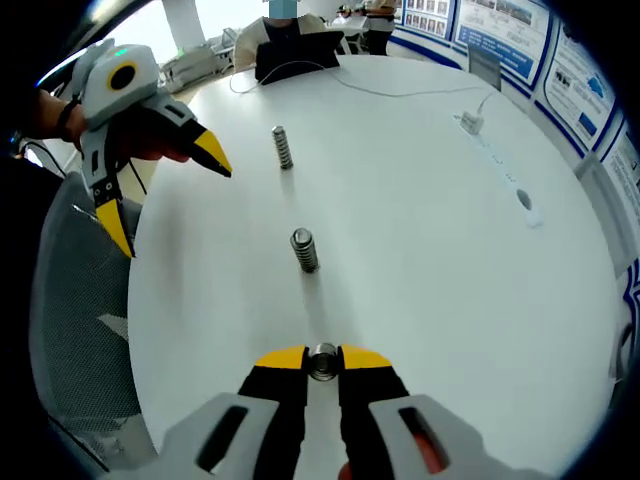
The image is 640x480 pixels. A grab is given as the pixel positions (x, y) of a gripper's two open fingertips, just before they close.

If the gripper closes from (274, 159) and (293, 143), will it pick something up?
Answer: Yes

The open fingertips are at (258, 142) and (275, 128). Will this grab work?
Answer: No

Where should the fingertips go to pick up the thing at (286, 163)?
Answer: [[267, 151], [299, 149]]

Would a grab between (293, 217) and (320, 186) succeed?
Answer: No

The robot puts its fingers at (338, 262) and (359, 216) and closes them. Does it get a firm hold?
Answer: No

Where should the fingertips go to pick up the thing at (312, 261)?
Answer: [[284, 262], [329, 249]]

